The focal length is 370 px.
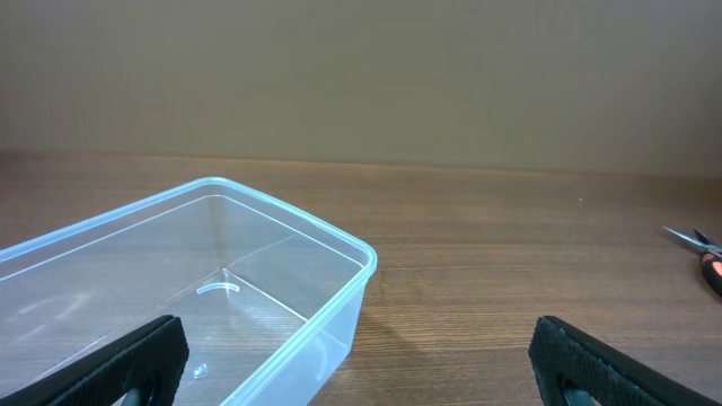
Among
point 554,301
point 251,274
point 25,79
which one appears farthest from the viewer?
point 25,79

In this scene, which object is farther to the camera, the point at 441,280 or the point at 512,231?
the point at 512,231

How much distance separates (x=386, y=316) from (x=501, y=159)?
441mm

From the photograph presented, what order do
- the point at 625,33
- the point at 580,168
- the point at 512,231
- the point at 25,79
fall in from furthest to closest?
the point at 580,168
the point at 625,33
the point at 25,79
the point at 512,231

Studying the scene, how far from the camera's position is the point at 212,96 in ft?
1.832

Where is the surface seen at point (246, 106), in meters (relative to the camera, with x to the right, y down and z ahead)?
(-0.180, -0.153, 0.571)

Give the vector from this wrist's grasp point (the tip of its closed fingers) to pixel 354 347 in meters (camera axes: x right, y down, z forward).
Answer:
(-0.005, 0.085, 0.207)

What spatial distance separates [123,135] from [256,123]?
0.212m

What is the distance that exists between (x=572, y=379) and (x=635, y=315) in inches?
14.65

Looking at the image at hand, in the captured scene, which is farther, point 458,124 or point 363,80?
point 458,124

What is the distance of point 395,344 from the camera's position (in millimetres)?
308

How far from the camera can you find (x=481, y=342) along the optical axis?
31.8 centimetres

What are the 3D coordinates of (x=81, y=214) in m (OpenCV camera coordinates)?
(-0.337, 0.012, 0.436)

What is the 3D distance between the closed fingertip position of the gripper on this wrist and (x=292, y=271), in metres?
0.223

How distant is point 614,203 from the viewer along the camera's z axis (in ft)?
1.905

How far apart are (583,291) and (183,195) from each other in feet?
1.332

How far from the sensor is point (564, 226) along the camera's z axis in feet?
1.661

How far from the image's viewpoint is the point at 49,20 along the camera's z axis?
19.19 inches

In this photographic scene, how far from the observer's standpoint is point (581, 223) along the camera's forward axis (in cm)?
51.7

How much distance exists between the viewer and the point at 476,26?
21.19 inches

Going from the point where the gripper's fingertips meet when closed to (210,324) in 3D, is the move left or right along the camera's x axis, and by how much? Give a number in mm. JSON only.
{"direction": "left", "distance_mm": 128}

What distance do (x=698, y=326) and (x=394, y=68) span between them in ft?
1.570

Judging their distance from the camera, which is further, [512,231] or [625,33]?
[625,33]

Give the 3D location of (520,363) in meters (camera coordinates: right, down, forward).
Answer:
(0.132, 0.132, 0.301)

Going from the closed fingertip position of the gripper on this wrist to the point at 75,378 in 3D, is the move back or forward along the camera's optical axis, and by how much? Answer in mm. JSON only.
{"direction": "back", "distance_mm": 33}

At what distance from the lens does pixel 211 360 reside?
28.0cm

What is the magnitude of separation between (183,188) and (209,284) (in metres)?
0.102
